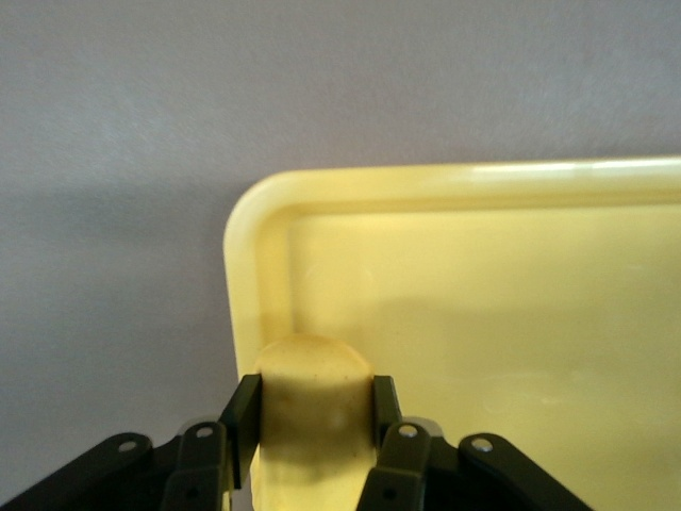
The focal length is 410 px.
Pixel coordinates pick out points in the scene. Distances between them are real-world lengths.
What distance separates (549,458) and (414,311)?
0.381 feet

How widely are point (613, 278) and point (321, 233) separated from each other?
5.87 inches

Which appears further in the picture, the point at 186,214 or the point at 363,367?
the point at 186,214

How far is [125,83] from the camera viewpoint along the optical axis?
20.8cm

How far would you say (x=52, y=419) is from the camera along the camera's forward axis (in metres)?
0.262

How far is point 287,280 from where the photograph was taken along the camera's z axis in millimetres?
223

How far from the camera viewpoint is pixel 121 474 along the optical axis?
0.100 meters

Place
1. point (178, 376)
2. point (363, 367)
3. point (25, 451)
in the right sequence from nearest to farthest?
1. point (363, 367)
2. point (178, 376)
3. point (25, 451)

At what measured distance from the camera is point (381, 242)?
21.4 cm

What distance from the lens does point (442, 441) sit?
119 millimetres

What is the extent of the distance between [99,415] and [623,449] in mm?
309

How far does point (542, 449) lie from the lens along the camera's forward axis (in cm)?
23.1

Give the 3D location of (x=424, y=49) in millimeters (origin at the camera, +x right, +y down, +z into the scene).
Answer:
(37, -98, 191)

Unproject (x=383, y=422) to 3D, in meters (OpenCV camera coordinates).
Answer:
(0.012, 0.050, 0.126)

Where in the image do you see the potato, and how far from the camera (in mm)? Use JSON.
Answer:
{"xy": [312, 410], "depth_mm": 151}

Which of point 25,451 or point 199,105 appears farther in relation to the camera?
point 25,451

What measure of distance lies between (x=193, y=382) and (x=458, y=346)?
156mm

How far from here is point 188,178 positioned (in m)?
0.217
